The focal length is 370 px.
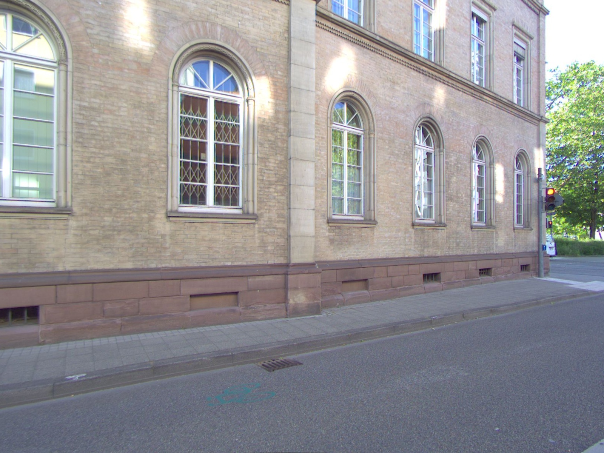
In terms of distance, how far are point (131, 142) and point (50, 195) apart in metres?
1.36

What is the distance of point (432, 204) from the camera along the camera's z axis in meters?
10.8

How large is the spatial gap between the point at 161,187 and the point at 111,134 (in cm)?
102

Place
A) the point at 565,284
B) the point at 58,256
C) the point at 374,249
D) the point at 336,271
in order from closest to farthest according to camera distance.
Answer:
1. the point at 58,256
2. the point at 336,271
3. the point at 374,249
4. the point at 565,284

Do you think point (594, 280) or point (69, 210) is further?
point (594, 280)

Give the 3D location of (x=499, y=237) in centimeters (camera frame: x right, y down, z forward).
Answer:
(677, 36, 1297)

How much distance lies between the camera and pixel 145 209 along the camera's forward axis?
577 cm

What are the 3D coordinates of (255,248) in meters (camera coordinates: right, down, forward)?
(-0.84, 0.39, 6.67)

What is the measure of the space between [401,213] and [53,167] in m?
7.43

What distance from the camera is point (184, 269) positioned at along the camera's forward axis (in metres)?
5.98

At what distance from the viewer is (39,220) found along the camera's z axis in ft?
16.5

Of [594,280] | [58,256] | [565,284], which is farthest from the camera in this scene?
[594,280]

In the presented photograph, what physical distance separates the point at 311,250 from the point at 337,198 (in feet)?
6.29

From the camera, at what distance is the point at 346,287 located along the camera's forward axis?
831 cm

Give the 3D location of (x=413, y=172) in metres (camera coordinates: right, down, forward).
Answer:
(3.07, -1.42, 10.34)

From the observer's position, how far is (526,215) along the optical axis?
14472mm

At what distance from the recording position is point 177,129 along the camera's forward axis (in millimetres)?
6295

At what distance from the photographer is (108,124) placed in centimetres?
553

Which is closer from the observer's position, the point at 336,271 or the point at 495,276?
the point at 336,271

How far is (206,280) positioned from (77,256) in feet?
6.25

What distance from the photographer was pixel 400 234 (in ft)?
31.2

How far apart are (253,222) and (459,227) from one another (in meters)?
7.29

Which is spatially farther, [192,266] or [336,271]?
[336,271]
